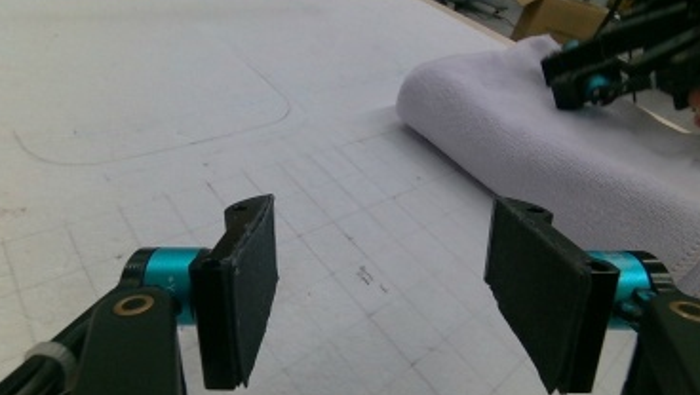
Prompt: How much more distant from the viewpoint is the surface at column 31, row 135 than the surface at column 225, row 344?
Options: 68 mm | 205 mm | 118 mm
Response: 118 mm

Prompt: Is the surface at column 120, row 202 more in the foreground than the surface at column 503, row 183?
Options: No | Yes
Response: Yes

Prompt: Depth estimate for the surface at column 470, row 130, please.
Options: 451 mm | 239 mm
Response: 239 mm

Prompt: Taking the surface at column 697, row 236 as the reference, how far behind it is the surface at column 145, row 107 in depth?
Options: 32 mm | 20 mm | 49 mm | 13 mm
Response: 49 mm

